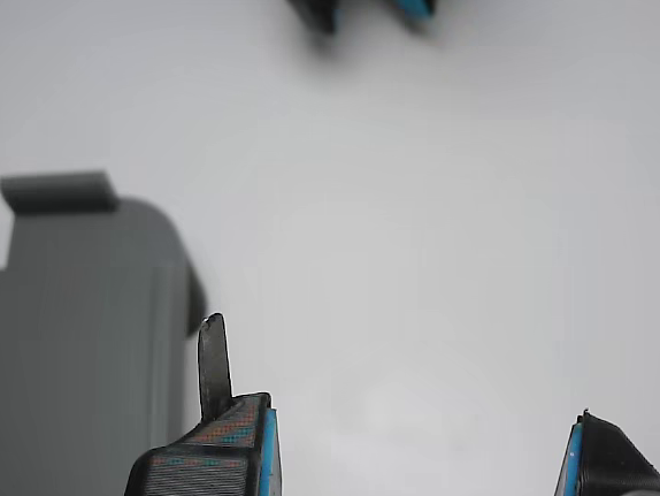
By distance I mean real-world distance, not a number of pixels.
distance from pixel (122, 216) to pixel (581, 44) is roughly 29 centimetres
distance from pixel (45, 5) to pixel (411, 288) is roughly 32 centimetres
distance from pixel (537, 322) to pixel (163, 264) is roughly 17 centimetres
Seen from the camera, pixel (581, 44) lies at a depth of 45 centimetres.
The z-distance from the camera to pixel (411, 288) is 37 centimetres.
